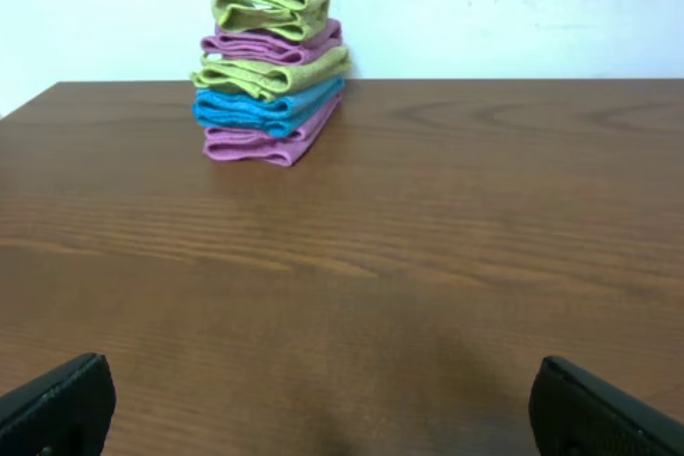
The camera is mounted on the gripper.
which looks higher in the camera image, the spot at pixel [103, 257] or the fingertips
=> the spot at pixel [103, 257]
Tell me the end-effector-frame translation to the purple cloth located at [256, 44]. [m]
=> 0.060 m left, 0.029 m up, 0.400 m forward
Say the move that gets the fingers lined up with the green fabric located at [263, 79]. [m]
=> 0.052 m left, 0.001 m up
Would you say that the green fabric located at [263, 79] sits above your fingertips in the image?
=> yes
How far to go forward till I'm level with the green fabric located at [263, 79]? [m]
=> 0.369 m
